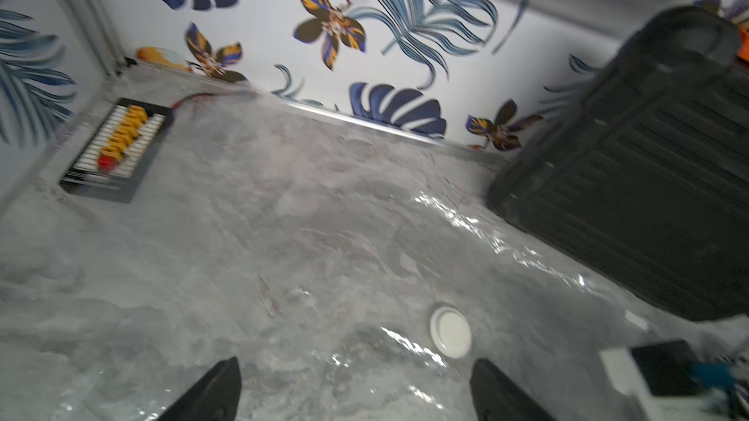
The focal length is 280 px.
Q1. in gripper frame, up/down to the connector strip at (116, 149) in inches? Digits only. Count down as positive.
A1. -0.2

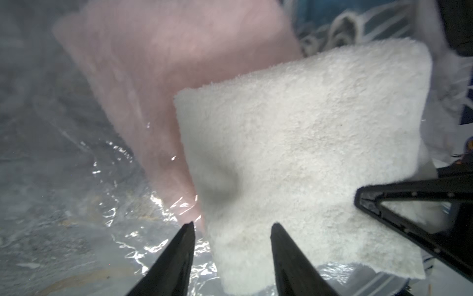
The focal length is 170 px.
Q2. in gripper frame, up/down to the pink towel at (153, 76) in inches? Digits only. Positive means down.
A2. -2.9

